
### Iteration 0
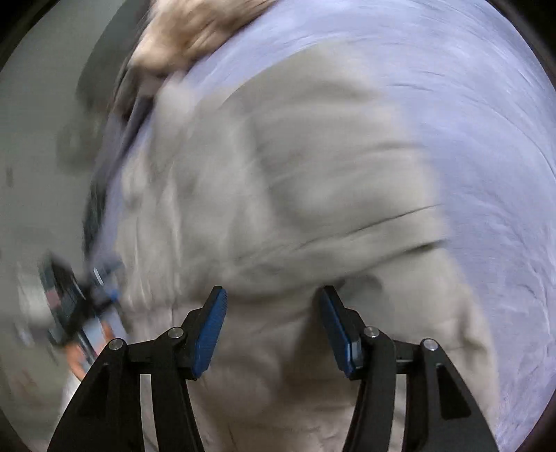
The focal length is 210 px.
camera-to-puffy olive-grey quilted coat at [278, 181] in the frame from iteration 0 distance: 128 mm

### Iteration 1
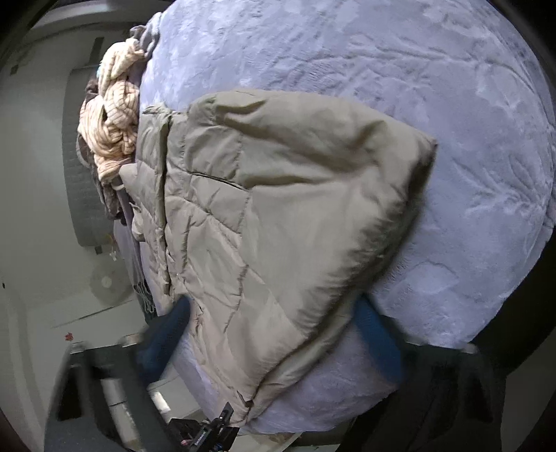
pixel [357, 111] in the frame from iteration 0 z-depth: 100 mm
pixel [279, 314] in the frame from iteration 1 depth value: 127 mm
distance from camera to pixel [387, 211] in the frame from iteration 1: 64 mm
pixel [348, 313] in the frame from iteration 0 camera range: 85 mm
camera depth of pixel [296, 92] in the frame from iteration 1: 95 mm
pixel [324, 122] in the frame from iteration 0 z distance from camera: 111 mm
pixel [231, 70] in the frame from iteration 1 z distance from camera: 170 mm
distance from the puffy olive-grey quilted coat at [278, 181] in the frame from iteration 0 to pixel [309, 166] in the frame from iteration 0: 22 mm
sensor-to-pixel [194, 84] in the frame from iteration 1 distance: 229 mm
